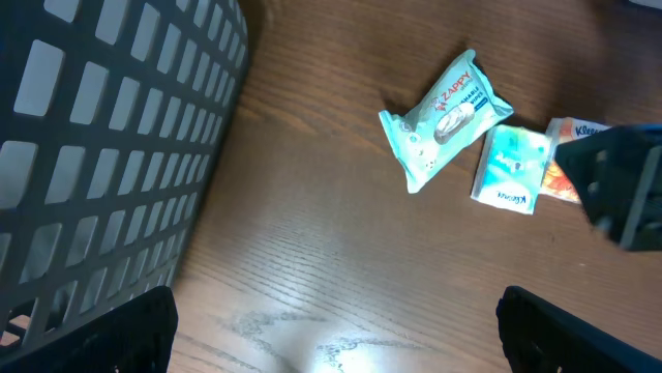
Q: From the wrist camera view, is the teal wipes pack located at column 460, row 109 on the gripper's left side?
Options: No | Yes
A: No
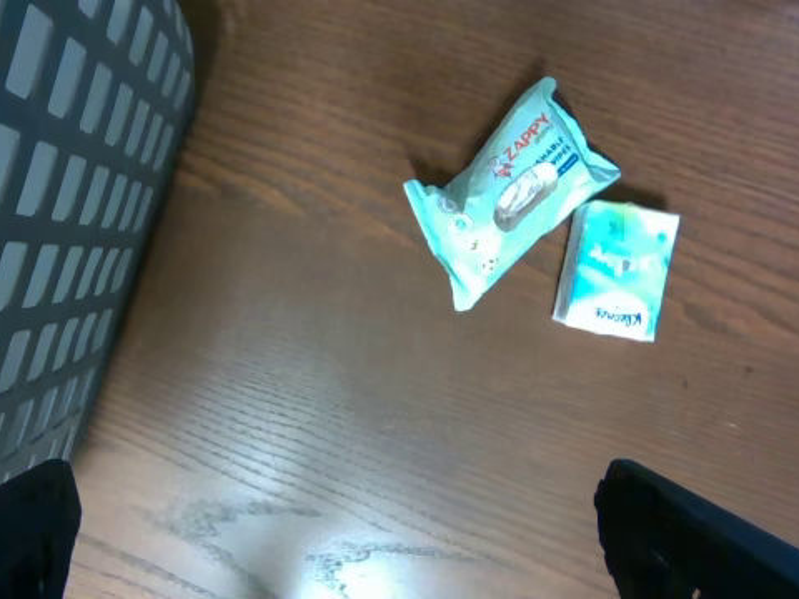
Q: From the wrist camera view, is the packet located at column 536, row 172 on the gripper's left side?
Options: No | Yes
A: No
